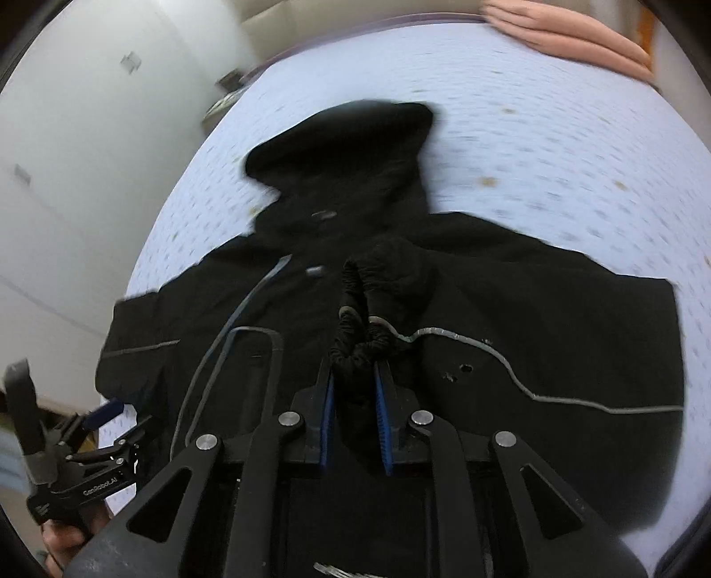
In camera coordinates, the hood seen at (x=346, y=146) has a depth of 30.6cm.
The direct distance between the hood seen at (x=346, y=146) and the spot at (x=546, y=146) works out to 31.2cm.
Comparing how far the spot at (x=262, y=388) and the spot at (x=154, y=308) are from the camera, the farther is the spot at (x=154, y=308).
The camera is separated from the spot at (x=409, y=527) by 15.1cm.
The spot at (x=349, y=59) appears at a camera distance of 68.0cm.
